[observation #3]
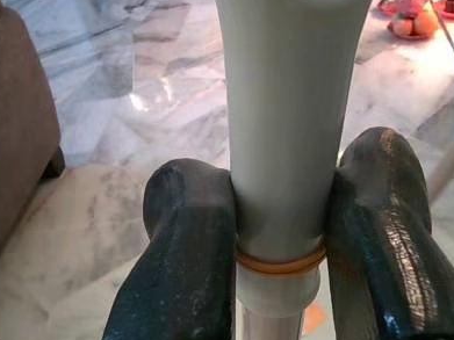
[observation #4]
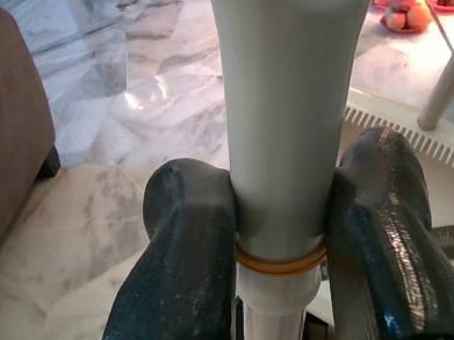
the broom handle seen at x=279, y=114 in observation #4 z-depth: 7.5 centimetres.
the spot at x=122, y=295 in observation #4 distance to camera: 6.9 centimetres.
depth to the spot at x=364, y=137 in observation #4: 9.6 centimetres.
